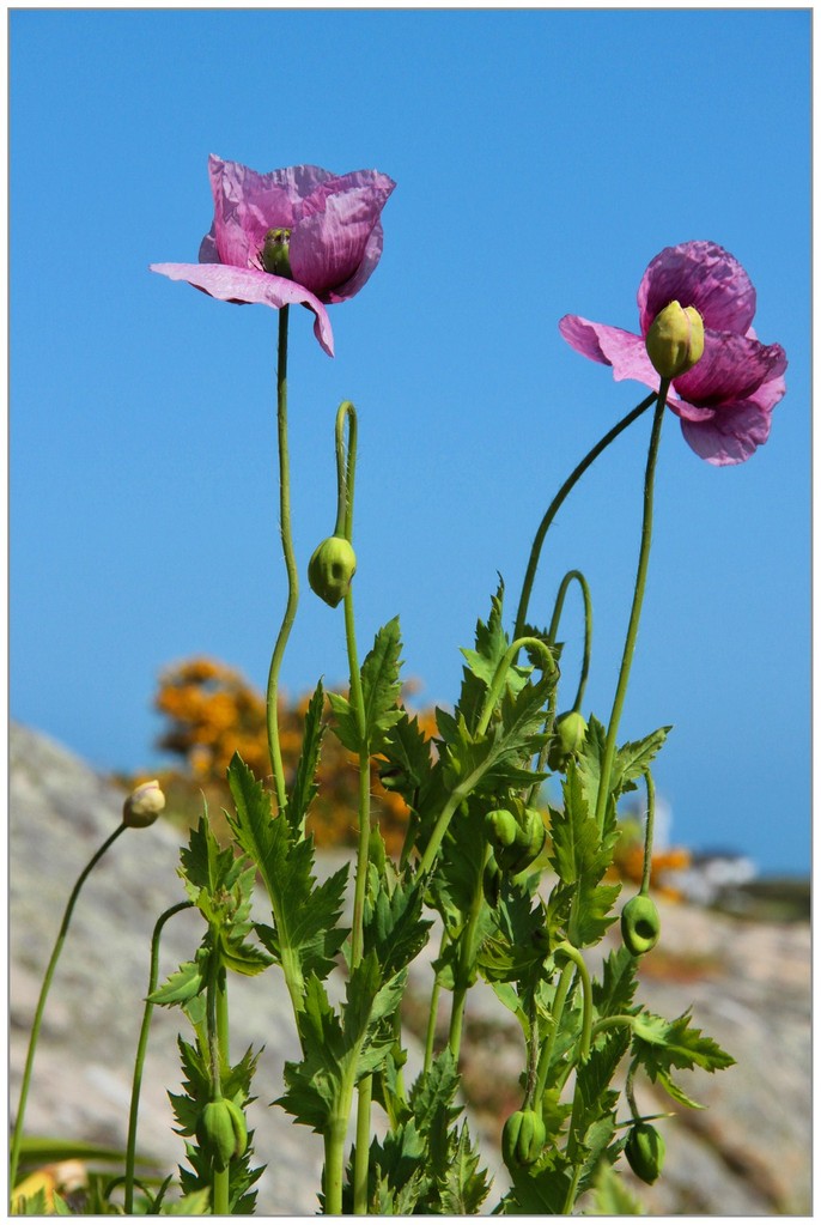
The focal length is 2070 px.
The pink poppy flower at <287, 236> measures 7.6 cm across.
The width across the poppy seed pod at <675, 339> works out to 1.8 cm.
